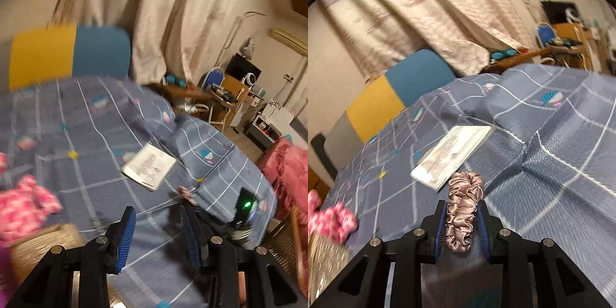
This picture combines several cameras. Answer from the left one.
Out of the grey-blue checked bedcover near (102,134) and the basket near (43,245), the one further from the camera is the grey-blue checked bedcover.
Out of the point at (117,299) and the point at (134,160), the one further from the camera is the point at (134,160).
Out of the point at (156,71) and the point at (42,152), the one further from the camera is the point at (156,71).
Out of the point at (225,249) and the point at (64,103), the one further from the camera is the point at (64,103).
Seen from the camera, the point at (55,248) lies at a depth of 61mm.
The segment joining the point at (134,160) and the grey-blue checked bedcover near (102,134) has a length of 145mm.
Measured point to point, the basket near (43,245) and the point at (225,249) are 189mm apart.
